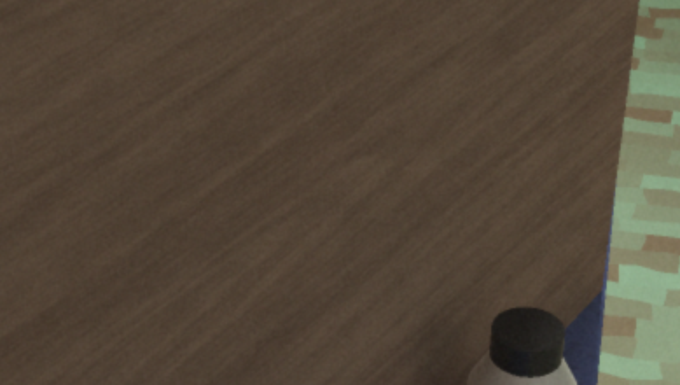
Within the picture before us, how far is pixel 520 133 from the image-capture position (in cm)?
71.6

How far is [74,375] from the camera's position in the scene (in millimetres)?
496

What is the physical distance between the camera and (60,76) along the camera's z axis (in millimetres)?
445

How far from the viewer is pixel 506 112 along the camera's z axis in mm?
697

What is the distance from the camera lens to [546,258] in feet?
2.60

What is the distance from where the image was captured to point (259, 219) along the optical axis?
1.826 ft

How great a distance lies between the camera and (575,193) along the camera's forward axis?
79.6cm

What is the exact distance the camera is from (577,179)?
31.18 inches

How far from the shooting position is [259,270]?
1.862 feet
